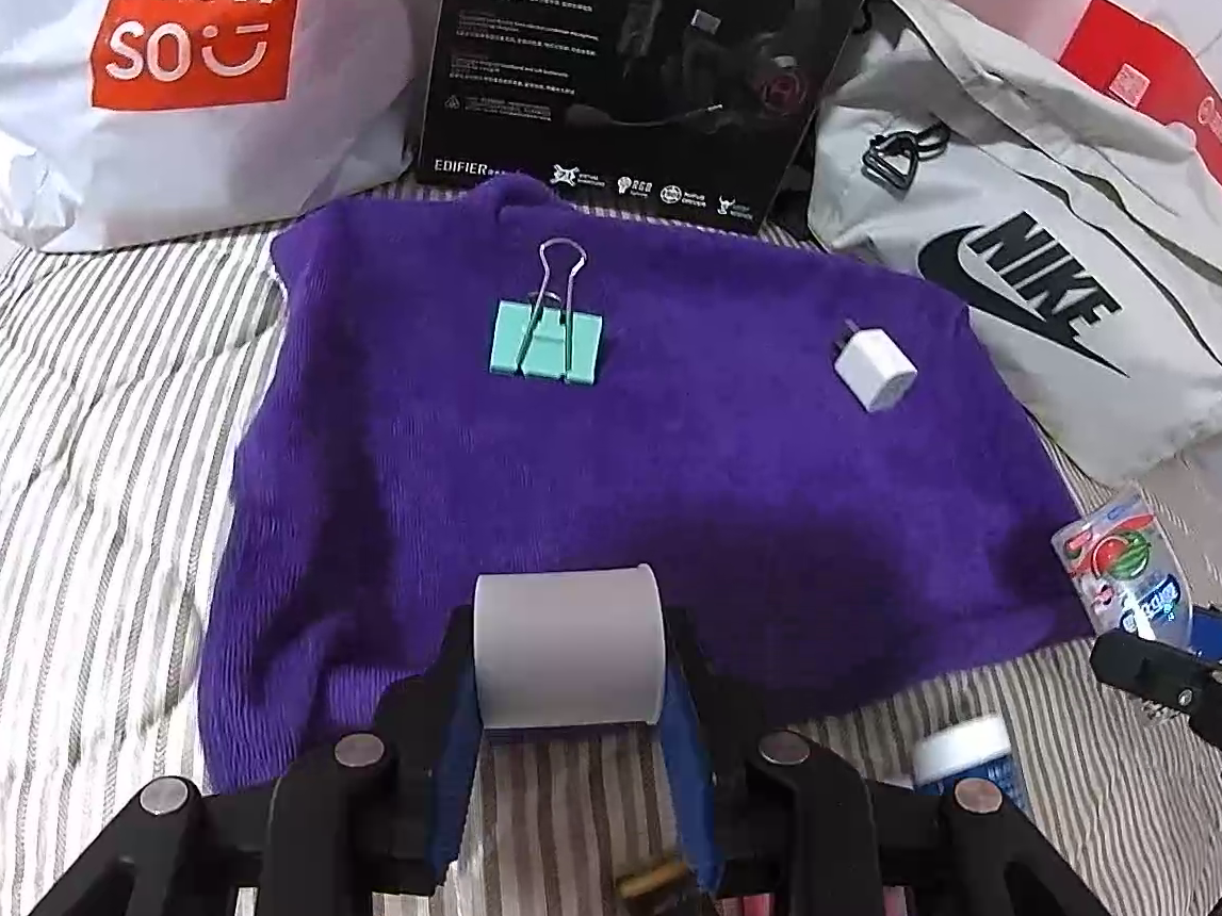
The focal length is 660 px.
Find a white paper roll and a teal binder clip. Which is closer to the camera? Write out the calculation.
White paper roll: pixel (566, 644), depth ≈ 10.1 cm
Teal binder clip: pixel (547, 339), depth ≈ 25.1 cm
Depths: 10.1 < 25.1
Closer to the camera: white paper roll
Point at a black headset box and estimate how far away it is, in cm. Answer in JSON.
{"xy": [651, 7], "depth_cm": 26.1}
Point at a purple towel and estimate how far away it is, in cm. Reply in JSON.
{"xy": [632, 465], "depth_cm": 23.8}
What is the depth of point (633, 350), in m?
0.277
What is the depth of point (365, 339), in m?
0.236
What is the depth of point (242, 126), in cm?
22.0
